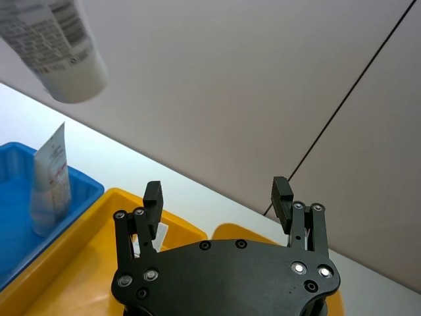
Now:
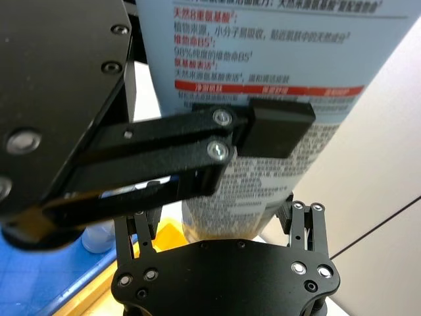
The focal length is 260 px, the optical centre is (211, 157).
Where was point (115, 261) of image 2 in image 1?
[62, 234]
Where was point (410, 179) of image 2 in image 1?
[315, 103]
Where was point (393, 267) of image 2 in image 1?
[324, 185]
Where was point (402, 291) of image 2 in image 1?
[336, 203]
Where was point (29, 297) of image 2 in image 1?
out of view
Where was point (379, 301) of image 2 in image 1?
hidden
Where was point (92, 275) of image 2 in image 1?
[40, 249]
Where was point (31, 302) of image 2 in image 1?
out of view
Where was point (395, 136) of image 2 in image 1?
[292, 68]
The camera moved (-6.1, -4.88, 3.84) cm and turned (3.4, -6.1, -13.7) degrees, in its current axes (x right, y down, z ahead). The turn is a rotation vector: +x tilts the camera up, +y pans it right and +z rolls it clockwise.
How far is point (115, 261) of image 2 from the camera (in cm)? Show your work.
Same point in image 1: (62, 234)
Lens distortion: small
Without the rotation = (62, 234) rotated by (-3.4, 6.1, 13.7) degrees = (80, 213)
Shift in y = 213 − 261 = -48 px
Pixels from centre = 213 − 157 = 56 px
Depth = (focal length × move down − pixels from centre × move ahead) / shift = (260 × (-4.88) − 56 × 3.84) / (-48) = (-1268.8 − 215.04) / (-48) = -1483.84 / (-48) = 30.9 cm
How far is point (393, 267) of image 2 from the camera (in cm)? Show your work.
Same point in image 1: (324, 185)
Lens distortion: small
Without the rotation = (324, 185) rotated by (-3.4, 6.1, 13.7) degrees = (347, 234)
Shift in x = 347 − 393 = -46 px
Pixels from centre = 347 − 211 = 136 px
Depth = (focal length × move right − pixels from centre × move ahead) / shift = (260 × (-6.1) − 136 × 3.84) / (-46) = (-1586 − 522.24) / (-46) = -2108.24 / (-46) = 45.8 cm
